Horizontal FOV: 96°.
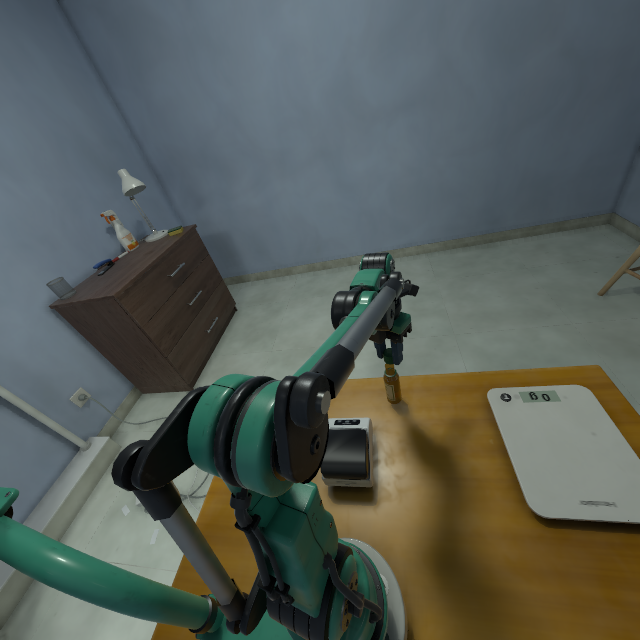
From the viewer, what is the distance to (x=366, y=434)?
0.509 meters

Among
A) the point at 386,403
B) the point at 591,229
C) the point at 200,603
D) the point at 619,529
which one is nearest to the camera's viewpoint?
the point at 200,603

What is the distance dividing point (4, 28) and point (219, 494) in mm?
2533

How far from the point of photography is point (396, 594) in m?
0.358

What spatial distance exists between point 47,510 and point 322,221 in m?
2.451

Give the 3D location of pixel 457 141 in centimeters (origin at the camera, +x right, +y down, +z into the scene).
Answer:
(94.7, -123.0, 196.3)

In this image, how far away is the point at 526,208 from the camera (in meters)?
2.180

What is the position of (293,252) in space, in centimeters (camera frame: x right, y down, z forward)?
(-24.9, -63.3, 267.4)

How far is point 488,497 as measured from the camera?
44.7cm

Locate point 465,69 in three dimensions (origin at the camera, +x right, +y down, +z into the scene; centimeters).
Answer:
(88.2, -151.8, 172.7)

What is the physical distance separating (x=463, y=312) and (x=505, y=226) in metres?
1.003

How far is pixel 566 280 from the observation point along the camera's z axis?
1.826m

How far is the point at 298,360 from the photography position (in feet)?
6.170

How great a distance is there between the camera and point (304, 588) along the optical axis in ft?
0.665

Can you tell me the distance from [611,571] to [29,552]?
64.0cm

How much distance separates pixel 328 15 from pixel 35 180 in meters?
1.888

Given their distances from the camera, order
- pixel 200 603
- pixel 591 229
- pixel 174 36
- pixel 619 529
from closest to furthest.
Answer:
pixel 200 603
pixel 619 529
pixel 174 36
pixel 591 229

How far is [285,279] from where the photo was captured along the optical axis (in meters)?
2.788

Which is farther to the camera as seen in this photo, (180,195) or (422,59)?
(180,195)

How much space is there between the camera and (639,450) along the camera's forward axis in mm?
444

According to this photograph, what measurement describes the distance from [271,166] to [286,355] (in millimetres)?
1468

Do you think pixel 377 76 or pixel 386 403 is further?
pixel 377 76
